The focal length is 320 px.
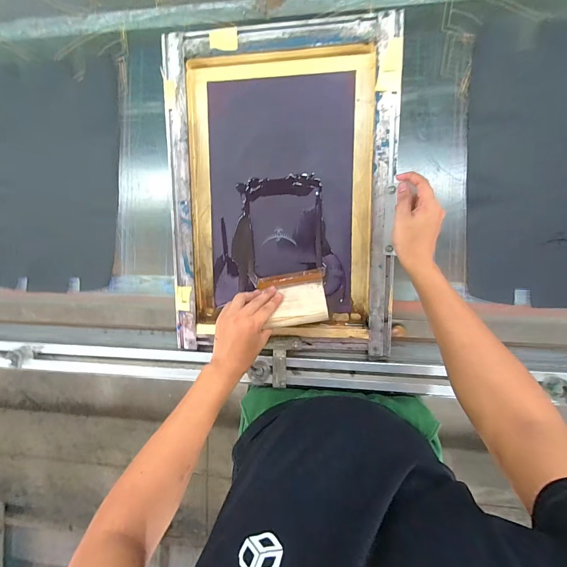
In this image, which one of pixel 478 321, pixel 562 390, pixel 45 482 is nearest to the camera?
pixel 478 321

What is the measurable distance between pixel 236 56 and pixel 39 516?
6.567 feet

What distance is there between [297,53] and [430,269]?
40.6 cm

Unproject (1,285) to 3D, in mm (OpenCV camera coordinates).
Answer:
(-613, 4, 677)

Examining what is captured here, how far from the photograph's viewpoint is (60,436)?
4.979ft

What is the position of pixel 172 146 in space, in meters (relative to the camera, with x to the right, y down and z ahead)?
(-0.198, -0.244, 0.559)

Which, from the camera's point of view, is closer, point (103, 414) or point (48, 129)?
point (48, 129)

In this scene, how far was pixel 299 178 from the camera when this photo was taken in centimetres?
56.3

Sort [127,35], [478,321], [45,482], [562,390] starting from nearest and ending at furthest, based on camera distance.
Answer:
1. [478,321]
2. [562,390]
3. [127,35]
4. [45,482]

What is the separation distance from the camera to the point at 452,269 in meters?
0.572

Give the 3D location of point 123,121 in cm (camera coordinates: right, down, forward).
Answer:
(-32.3, -32.8, 63.1)

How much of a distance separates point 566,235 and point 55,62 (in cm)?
100.8

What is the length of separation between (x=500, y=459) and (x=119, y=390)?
1630 mm

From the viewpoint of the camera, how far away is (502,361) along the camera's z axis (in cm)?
37.1

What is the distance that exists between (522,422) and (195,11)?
2.773ft

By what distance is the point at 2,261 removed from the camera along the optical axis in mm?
673

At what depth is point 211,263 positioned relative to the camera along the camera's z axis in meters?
0.609

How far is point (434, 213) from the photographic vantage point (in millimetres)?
456

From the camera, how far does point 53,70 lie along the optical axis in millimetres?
625

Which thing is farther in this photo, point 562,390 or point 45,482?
point 45,482

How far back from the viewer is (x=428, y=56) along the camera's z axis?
22.21 inches

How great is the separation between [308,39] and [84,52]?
0.461 metres

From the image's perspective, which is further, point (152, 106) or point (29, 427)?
point (29, 427)
